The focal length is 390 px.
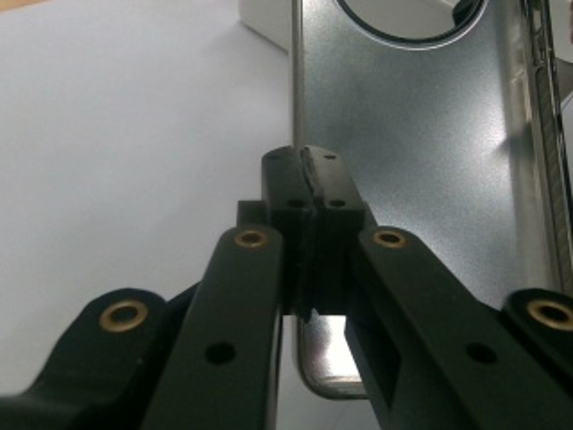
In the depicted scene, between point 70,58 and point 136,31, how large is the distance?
0.07m

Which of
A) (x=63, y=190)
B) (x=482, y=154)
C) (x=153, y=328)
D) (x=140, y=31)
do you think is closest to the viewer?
(x=153, y=328)

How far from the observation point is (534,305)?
6.5cm

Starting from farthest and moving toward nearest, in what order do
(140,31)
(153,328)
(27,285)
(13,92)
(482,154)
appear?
1. (140,31)
2. (13,92)
3. (27,285)
4. (482,154)
5. (153,328)

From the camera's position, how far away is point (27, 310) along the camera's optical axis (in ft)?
0.58

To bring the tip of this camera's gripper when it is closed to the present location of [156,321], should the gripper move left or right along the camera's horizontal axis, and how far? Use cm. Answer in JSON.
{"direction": "left", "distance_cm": 2.1}

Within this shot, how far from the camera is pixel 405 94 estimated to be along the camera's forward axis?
0.533 ft

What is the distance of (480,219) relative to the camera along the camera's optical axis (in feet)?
0.48

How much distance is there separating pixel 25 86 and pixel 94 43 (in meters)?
0.07

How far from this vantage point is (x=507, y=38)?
17.0cm

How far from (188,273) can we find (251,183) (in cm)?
7.4

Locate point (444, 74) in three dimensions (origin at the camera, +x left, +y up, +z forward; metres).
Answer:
(-0.067, 0.059, 0.166)

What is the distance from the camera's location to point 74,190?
0.730ft

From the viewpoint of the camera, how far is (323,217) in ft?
0.28

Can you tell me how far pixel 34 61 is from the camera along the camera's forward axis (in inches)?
11.23

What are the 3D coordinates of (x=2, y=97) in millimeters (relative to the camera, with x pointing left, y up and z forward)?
(195, 80, 257)

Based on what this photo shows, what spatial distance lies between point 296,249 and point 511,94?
0.430 feet

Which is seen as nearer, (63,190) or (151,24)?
(63,190)

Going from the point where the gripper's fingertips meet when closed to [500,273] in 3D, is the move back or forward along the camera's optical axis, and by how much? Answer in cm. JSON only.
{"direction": "forward", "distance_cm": 3.3}

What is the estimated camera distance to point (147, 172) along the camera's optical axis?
24.0cm

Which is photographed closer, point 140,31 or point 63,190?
point 63,190

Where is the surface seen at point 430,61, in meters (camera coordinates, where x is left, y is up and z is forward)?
(-0.061, 0.065, 0.168)

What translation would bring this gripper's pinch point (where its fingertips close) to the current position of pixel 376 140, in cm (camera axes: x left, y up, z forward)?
(-3.5, 2.5, 4.6)

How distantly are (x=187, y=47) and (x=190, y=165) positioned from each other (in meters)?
0.14

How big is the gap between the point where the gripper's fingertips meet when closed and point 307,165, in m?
0.01

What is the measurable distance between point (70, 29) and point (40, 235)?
0.687ft

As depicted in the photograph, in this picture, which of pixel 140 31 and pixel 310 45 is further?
pixel 140 31
